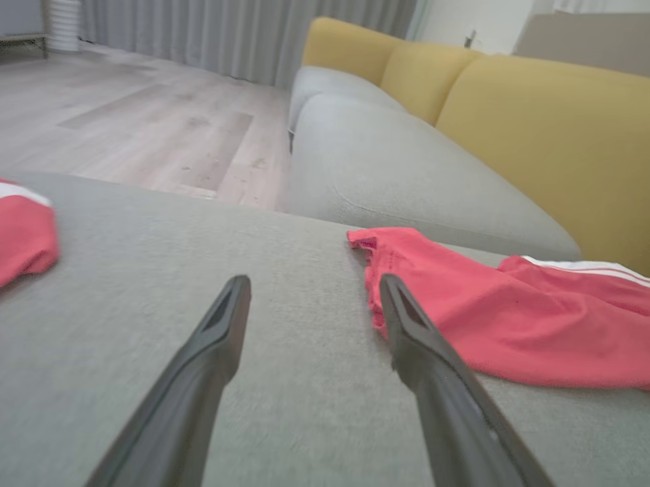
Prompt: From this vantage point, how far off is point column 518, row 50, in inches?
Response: 63.2 in

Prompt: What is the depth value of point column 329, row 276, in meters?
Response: 0.285 m

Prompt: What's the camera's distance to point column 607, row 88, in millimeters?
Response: 780 mm

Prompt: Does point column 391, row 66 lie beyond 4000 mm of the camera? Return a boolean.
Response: false

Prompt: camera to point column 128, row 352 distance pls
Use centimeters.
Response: 17.8 cm

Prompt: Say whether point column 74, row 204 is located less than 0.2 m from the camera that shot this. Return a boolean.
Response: false

